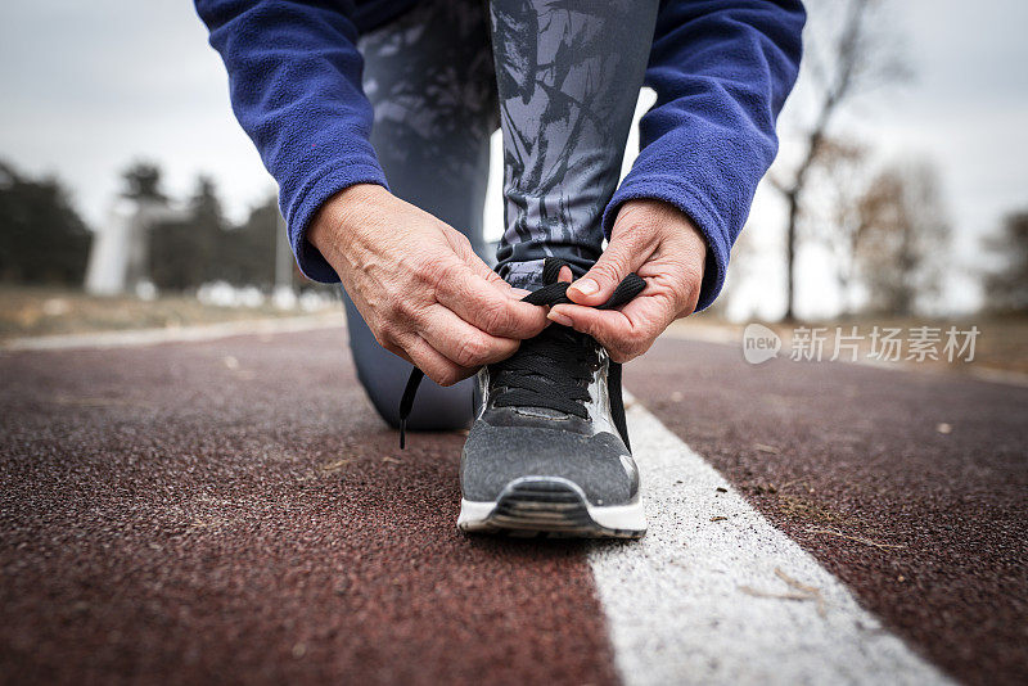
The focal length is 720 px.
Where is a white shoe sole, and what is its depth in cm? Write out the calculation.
Pixel: (551, 513)
Edge pixels: (460, 508), (645, 518)
Apparent size = sqrt((645 - 460)^2 + (518 - 508)^2) = 185 px
Actual size: about 10.0 cm
Distance from the camera = focal length * actual size / apparent size = 720 * 10.0 / 185 = 38.9 cm
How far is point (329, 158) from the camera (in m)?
0.471
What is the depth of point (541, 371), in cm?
46.6
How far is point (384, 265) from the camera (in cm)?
44.0
